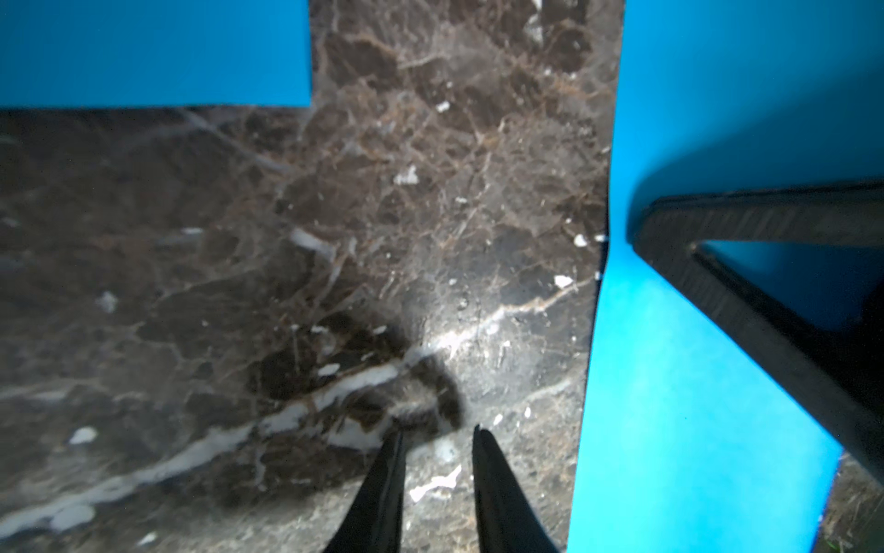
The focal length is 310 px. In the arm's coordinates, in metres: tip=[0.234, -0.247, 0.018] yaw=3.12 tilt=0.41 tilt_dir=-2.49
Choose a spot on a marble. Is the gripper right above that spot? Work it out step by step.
Marble: at (455, 335)
Where the gripper would land: (429, 432)
Error right in the image ~ 0.008 m
Error up in the image ~ 0.030 m
Image right, in the arm's axes = (cos(yaw), sin(yaw)) = (cos(3.12), sin(3.12)) = (-1.000, 0.022)
Image up, in the arm's axes = (-sin(yaw), cos(yaw)) = (-0.022, -1.000)
Move = error right * image right + error up * image up = 0.008 * (-1.000, 0.022) + 0.030 * (-0.022, -1.000) = (-0.009, -0.030) m
Goal = tip + move = (0.234, -0.247) + (-0.009, -0.030) = (0.225, -0.277) m
Length of the move = sqrt((-0.009)**2 + (-0.030)**2) = 0.031 m
Lined up (within 0.02 m)? 0.031 >= 0.02, so no
